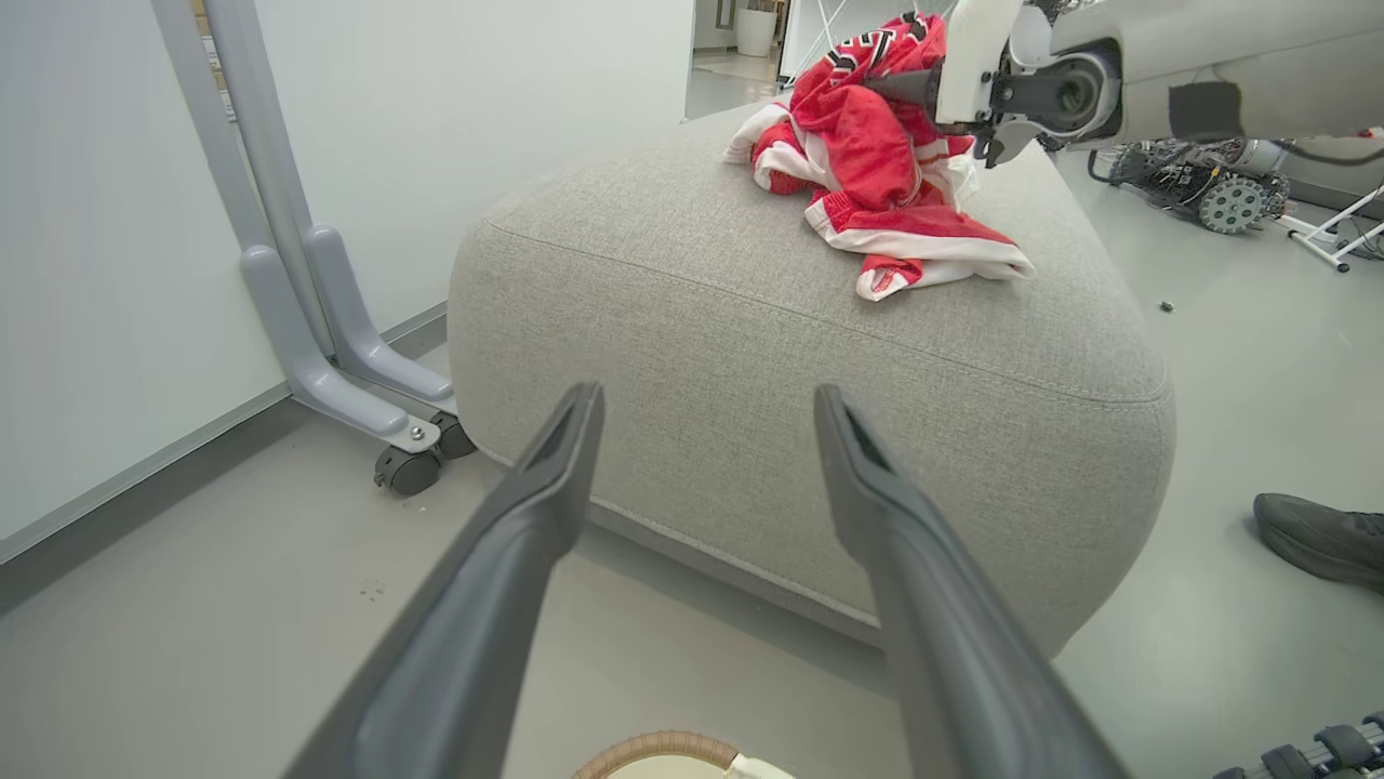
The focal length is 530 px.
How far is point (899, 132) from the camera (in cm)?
34.4
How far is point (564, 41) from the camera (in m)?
0.857
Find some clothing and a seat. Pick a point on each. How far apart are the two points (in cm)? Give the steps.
Clothing: pixel (886, 184), depth ≈ 34.7 cm
Seat: pixel (777, 368), depth ≈ 33.7 cm
Gap across the image ≈ 14.1 cm
Depth gap = 34.7 − 33.7 = 1.0 cm
Straight-line distance = √(gap across the image² + depth gap²) = √(14.1² + 1.0²) = 14.1 cm
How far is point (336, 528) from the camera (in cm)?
54.1
